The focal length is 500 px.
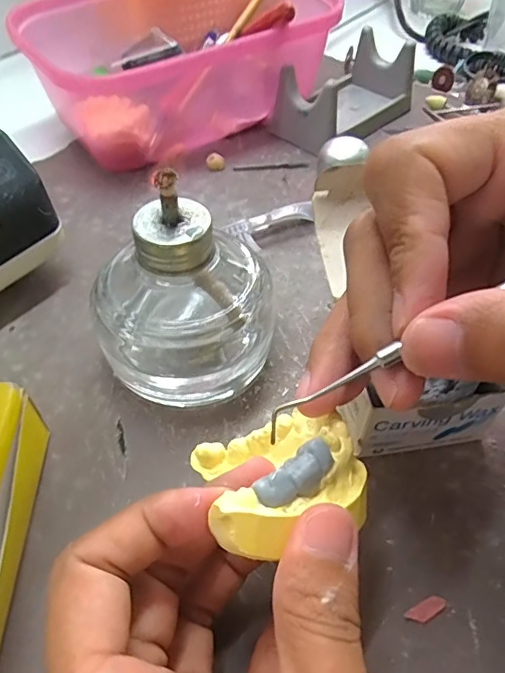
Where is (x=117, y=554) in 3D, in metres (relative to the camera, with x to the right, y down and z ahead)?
(-0.033, 0.054, 0.117)

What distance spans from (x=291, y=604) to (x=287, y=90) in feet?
1.05

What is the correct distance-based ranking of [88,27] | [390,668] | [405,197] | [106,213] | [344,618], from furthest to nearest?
[88,27] > [106,213] > [390,668] > [405,197] > [344,618]

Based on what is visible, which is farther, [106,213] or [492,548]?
[106,213]

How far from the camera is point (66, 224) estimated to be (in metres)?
0.30

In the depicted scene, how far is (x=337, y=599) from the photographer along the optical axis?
104 mm

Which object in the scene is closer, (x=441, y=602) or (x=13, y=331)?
(x=441, y=602)

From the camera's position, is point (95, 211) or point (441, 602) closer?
point (441, 602)

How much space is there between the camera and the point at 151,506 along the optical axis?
12.3 cm

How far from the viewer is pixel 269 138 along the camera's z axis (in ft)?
1.19

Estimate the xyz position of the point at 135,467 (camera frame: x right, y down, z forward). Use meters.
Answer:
(-0.046, 0.052, 0.192)

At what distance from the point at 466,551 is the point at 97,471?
0.14m

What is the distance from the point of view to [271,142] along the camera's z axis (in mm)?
359

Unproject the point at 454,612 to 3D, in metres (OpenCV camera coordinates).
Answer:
(0.067, 0.092, 0.156)

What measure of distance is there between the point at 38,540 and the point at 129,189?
0.22 m

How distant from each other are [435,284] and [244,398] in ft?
0.37

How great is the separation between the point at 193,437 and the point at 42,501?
0.204ft

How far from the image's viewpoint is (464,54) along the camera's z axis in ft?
1.42

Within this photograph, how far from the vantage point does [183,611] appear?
0.14m

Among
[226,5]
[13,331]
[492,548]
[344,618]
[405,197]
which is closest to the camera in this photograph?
[344,618]

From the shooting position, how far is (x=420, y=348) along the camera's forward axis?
0.12m

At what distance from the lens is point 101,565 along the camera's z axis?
0.375 feet

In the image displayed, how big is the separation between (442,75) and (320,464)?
376 millimetres
